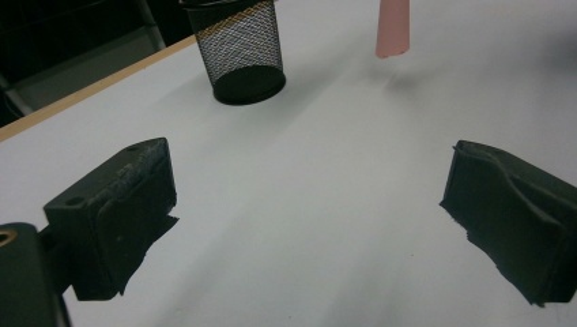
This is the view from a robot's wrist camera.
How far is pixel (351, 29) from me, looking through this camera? approximately 43.9 cm
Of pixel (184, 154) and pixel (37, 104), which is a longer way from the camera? pixel (37, 104)
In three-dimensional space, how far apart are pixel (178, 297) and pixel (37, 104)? approximately 166.3 cm
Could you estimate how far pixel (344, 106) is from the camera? approximately 28.1 cm
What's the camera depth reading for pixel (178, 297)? approximately 16.0 cm
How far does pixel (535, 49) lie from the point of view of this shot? approximately 31.8 cm
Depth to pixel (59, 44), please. approximately 143.8 cm
